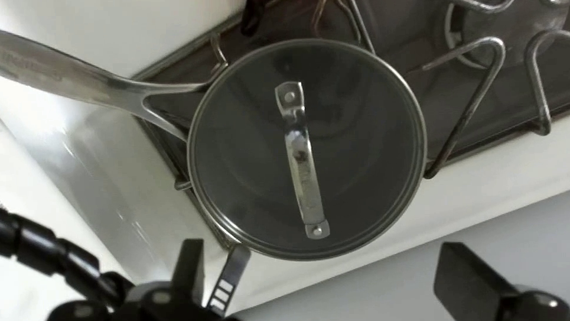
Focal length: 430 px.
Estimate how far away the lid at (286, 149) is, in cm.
30.4
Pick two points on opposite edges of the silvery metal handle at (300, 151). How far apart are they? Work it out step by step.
Real size ≈ 11.9 cm
Endpoints: (287, 82), (317, 239)
Size in pixels = √((317 - 287)² + (239 - 82)²) = 160 px
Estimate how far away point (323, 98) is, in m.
0.30
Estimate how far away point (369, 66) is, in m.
0.28
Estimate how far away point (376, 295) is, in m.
0.48
